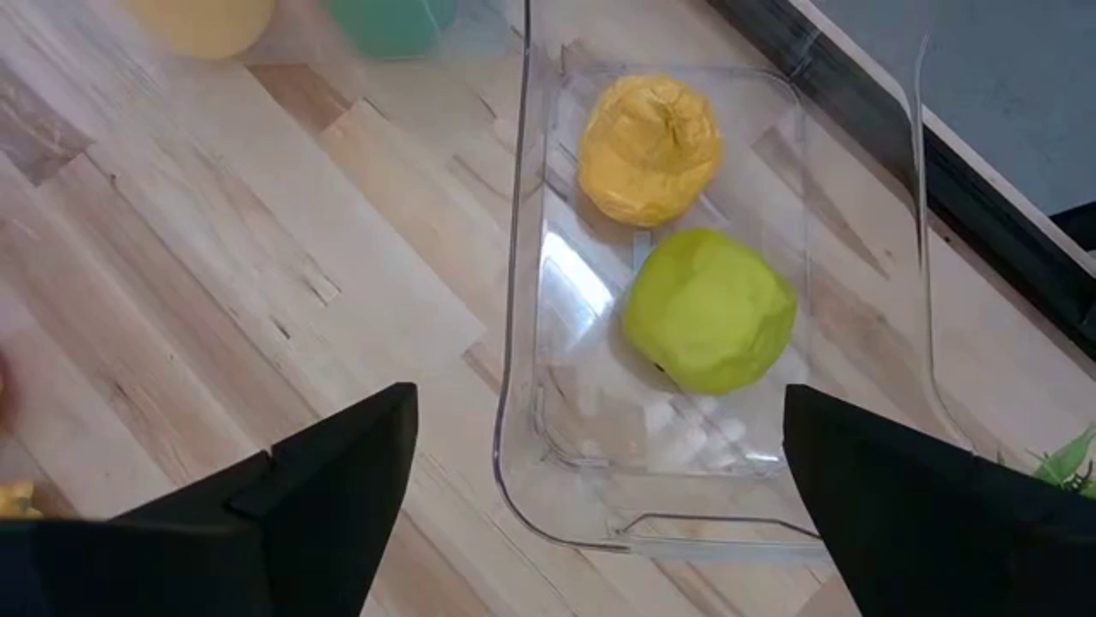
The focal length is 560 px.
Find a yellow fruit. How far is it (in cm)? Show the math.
Position in the image: (648, 146)
Edges: (615, 218), (683, 82)
Apparent size = √((683 − 615)² + (218 − 82)²) = 152 px
Actual size ≈ 7.0 cm
Depth = focal length × actual size / apparent size = 560 × 7.0 / 152 = 25.8 cm
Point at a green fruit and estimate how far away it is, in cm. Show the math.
Position in the image: (709, 312)
Edges: (646, 259), (771, 365)
Apparent size = √((771 − 646)² + (365 − 259)²) = 164 px
Actual size ≈ 7.1 cm
Depth = focal length × actual size / apparent size = 560 × 7.1 / 164 = 24.2 cm
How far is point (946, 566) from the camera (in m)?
0.07
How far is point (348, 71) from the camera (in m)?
0.32
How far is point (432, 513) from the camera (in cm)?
28.7
